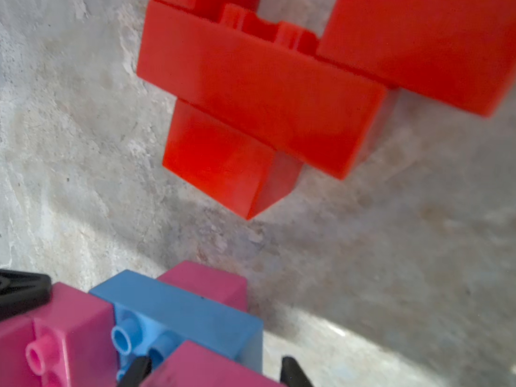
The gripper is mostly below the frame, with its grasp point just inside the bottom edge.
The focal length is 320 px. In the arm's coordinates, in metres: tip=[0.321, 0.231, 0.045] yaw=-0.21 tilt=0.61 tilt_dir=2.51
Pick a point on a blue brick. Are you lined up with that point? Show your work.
Blue brick: at (162, 315)
Spot straight below the gripper: (269, 317)
Gap right in the image ≈ -0.022 m
Gap up in the image ≈ 0.013 m
Image right, in the arm's axes = (cos(yaw), sin(yaw)) = (cos(-0.21), sin(-0.21)) = (0.978, -0.208)
Image up, in the arm's axes = (-sin(yaw), cos(yaw)) = (0.208, 0.978)
Move = gap right · image right + gap up · image up = -0.022 · (0.978, -0.208) + 0.013 · (0.208, 0.978) = (-0.019, 0.017) m
Goal = tip + move = (0.321, 0.231) + (-0.019, 0.017) = (0.302, 0.248) m
Length of the move = √((-0.019)² + 0.017²) = 0.025 m
Lined up (within 0.02 m)? 0.025 ≥ 0.02, so no
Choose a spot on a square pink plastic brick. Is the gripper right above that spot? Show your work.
Square pink plastic brick: at (72, 354)
Spot straight below the gripper: (269, 317)
Gap right in the image ≈ -0.040 m
Gap up in the image ≈ 0.005 m, ignoring height (the point only appears below the landing spot because of the viewpoint)
Image right, in the arm's axes = (cos(yaw), sin(yaw)) = (cos(-0.21), sin(-0.21)) = (0.978, -0.208)
Image up, in the arm's axes = (-sin(yaw), cos(yaw)) = (0.208, 0.978)
Move = gap right · image right + gap up · image up = -0.040 · (0.978, -0.208) + 0.005 · (0.208, 0.978) = (-0.038, 0.013) m
Goal = tip + move = (0.321, 0.231) + (-0.038, 0.013) = (0.283, 0.244) m
Length of the move = √((-0.038)² + 0.013²) = 0.040 m
Lined up (within 0.02 m)? 0.040 ≥ 0.02, so no
